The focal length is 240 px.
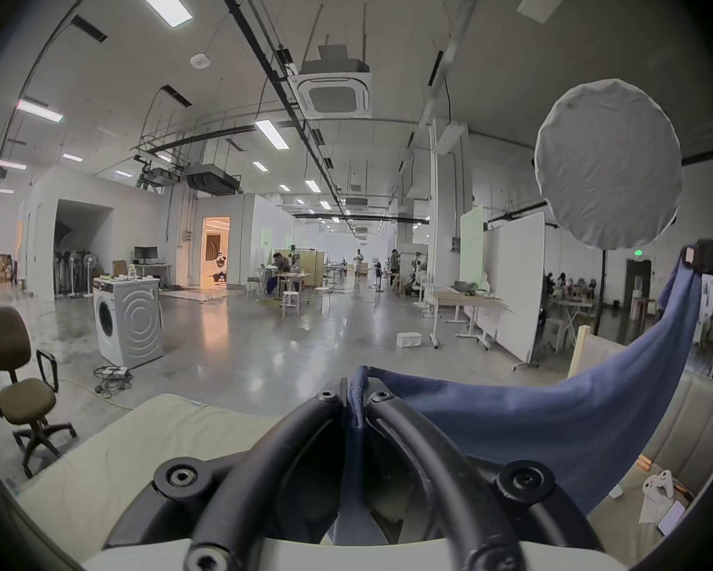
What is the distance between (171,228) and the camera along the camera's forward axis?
5316 mm

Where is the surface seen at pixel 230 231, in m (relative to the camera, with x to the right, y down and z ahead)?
(-3.581, -1.516, 6.051)

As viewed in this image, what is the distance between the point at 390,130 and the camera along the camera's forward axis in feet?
18.480

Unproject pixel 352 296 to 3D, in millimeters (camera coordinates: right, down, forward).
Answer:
(-102, 301, 6436)

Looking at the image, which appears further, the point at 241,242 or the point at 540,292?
the point at 241,242

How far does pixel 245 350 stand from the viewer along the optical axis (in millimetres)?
2654

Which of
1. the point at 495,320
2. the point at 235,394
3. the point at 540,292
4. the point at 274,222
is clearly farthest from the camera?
the point at 274,222

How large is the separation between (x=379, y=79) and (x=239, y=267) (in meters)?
5.813

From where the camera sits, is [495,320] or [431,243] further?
[431,243]

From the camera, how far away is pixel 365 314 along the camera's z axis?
479.5 centimetres

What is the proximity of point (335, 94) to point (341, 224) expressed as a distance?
4663 millimetres

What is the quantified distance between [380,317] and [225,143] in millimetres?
6306

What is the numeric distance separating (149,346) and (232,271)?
470.5 centimetres

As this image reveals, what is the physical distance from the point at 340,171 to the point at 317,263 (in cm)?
326.0

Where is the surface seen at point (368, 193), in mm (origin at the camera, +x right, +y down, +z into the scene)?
(404, -3023, 7495)

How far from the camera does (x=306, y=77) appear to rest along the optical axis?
2068 millimetres

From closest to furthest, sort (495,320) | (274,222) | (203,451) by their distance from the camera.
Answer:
(203,451) → (495,320) → (274,222)

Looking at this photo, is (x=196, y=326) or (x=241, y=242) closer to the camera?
(x=196, y=326)

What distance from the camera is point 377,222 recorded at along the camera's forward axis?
6.995 metres

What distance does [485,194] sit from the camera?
5579 millimetres

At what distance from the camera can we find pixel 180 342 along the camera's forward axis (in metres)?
2.488

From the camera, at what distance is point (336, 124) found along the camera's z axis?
18.267ft

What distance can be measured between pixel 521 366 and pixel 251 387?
2898 mm
